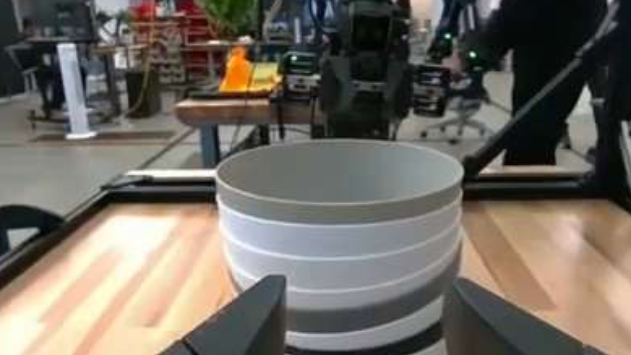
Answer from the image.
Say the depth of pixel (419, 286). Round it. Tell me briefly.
31 centimetres.
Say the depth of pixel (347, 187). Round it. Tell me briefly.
41 centimetres.
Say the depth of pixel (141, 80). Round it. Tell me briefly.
581 centimetres.
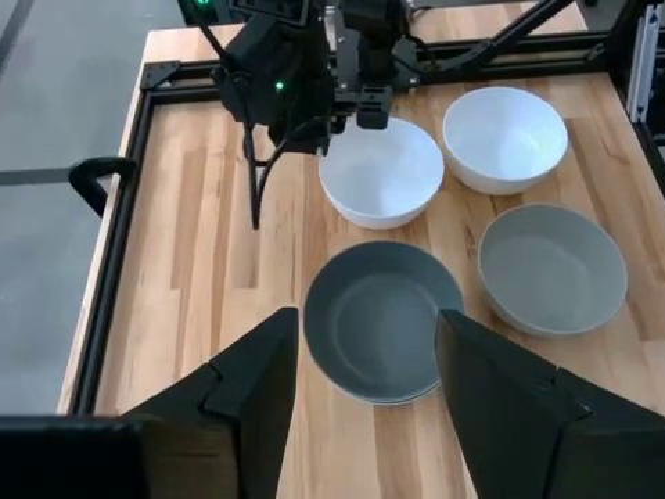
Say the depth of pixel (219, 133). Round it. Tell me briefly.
70 centimetres.
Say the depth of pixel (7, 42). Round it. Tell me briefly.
229 centimetres.
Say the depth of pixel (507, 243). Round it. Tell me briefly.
55 centimetres.
